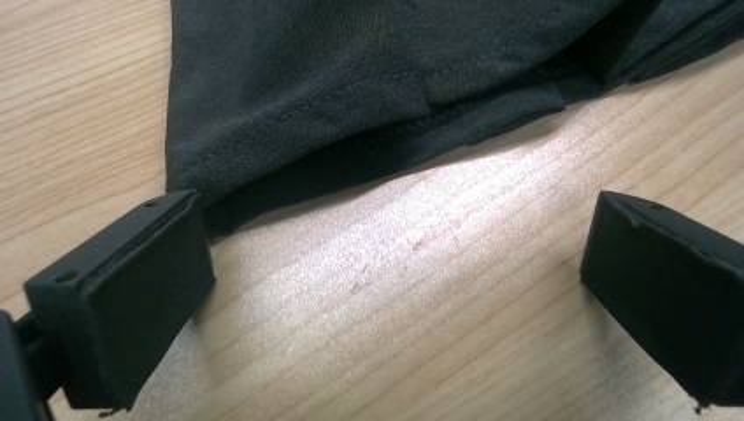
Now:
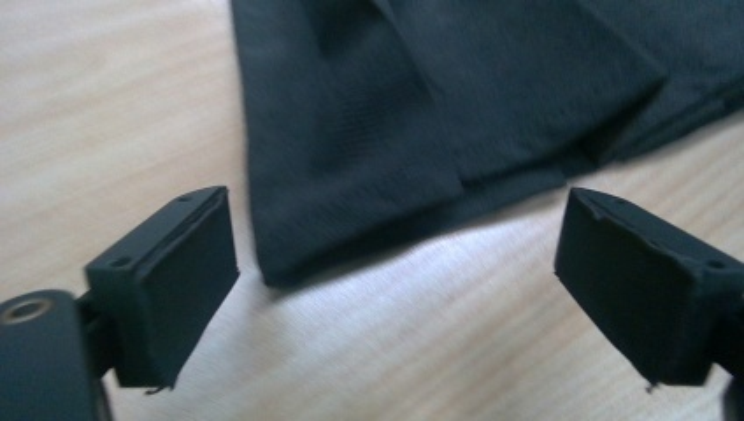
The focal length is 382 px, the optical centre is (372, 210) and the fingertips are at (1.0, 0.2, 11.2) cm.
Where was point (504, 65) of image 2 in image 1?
out of view
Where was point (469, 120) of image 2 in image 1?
[442, 31]
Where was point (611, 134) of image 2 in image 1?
[621, 43]
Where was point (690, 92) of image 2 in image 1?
out of view
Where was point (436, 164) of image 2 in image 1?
[392, 77]
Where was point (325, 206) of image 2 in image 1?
[248, 131]
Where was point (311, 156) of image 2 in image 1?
[243, 80]
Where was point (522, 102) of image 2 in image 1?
[507, 3]
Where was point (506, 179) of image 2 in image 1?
[489, 103]
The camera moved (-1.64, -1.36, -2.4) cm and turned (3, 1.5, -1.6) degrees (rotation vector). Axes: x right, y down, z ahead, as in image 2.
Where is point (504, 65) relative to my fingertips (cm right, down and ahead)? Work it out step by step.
In image 1: out of view, so can't triangulate
Depth ≈ 14.9 cm
Right of the camera = (x − centre x) × depth ÷ focal length = (504 − 372) × 14.9 ÷ 382 = 5.1 cm
Down from the camera = (y − centre y) × depth ÷ focal length = (65 − 210) × 14.9 ÷ 382 = -5.7 cm
From the fingertips = (right, down, depth) − fingertips = (5.1, -5.7, 14.9) − (1.0, 0.2, 11.2) = (4.1, -5.9, 3.7) cm
Between the fingers? no
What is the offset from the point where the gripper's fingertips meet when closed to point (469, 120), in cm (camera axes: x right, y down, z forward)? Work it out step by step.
In image 1: (442, 31)
Lens distortion: small
With the camera's turn undone = (442, 31) rotated by (-3, -1.5, 1.6) degrees = (435, 57)
Parallax in y = 57 − 120 = -63 px
Pixels from centre = 57 − 210 = -153 px
Depth = (focal length × move down − pixels from centre × move ahead) ÷ parallax = (382 × (-1.36) − (-153) × (-2.4)) ÷ (-63) = (-519.52 − 367.2) ÷ (-63) = -886.72 ÷ (-63) = 14.1 cm
Right of the camera = (x − centre x) × depth ÷ focal length = (469 − 372) × 14.1 ÷ 382 = 3.6 cm
Down from the camera = (y − centre y) × depth ÷ focal length = (120 − 210) × 14.1 ÷ 382 = -3.3 cm
From the fingertips = (right, down, depth) − fingertips = (3.6, -3.3, 14.1) − (1.0, 0.2, 11.2) = (2.6, -3.5, 2.9) cm
Between the fingers? no
